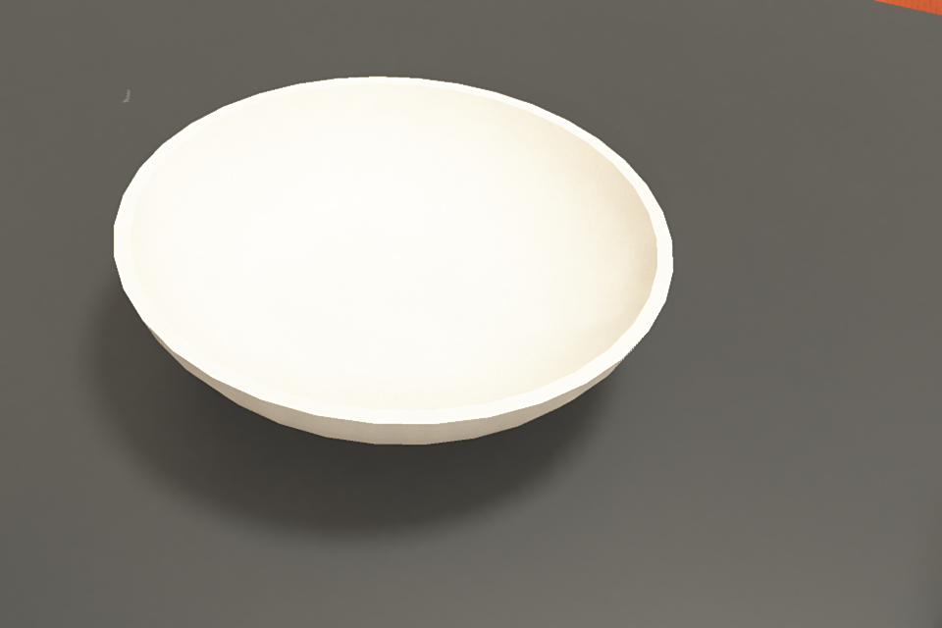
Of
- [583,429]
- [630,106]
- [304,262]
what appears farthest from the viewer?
[630,106]

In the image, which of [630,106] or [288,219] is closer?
[288,219]

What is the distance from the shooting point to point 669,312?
0.242 meters

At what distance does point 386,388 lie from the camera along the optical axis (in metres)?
0.212

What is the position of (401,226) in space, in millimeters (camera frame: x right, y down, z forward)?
(-16, -21, 250)

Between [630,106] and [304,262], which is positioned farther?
[630,106]

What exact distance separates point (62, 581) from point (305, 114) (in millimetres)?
119

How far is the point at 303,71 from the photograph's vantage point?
306 millimetres

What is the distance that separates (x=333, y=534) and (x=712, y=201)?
0.456 feet

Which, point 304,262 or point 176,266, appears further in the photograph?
point 304,262

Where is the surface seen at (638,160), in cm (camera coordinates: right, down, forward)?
(4.5, -4.1, 28.6)

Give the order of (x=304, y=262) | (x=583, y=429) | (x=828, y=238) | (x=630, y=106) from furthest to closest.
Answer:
(x=630, y=106) → (x=828, y=238) → (x=304, y=262) → (x=583, y=429)

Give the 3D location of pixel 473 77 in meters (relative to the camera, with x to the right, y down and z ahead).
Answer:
(0.001, -0.069, 0.312)

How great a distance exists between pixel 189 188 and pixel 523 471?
3.68 inches

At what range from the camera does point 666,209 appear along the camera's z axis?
0.889 ft

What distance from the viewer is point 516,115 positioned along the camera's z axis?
0.249 meters

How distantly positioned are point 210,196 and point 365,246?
3.6 centimetres

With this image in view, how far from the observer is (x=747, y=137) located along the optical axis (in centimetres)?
29.9

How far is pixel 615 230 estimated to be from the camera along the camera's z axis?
0.231 meters

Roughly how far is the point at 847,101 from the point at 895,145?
0.024 metres

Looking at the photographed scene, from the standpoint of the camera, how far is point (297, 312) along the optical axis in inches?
8.88

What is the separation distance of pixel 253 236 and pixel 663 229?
0.090m

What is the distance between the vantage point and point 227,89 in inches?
11.63
